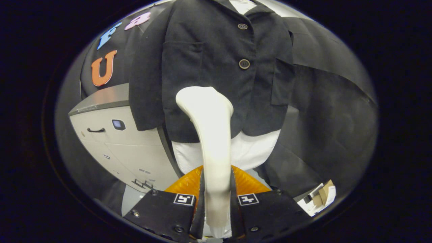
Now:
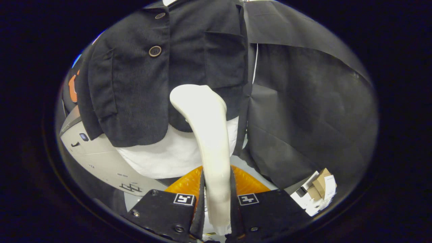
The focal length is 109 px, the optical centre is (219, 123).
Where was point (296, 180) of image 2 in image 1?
[302, 191]
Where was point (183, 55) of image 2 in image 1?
[261, 74]
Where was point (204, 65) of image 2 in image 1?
[271, 85]
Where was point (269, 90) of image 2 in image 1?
[292, 109]
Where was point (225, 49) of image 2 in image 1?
[285, 75]
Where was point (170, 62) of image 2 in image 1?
[255, 78]
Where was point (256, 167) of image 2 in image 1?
[267, 178]
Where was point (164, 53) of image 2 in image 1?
[251, 68]
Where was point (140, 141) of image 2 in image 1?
hidden
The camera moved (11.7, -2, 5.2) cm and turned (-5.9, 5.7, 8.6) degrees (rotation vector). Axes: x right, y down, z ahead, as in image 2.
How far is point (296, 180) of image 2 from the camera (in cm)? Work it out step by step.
Match in image 1: (302, 191)
Lens distortion: too large to triangulate
Estimated depth ≈ 58.3 cm
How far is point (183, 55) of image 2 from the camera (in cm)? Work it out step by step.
Match in image 1: (261, 74)
Lens distortion: too large to triangulate
Estimated depth ≈ 14.7 cm
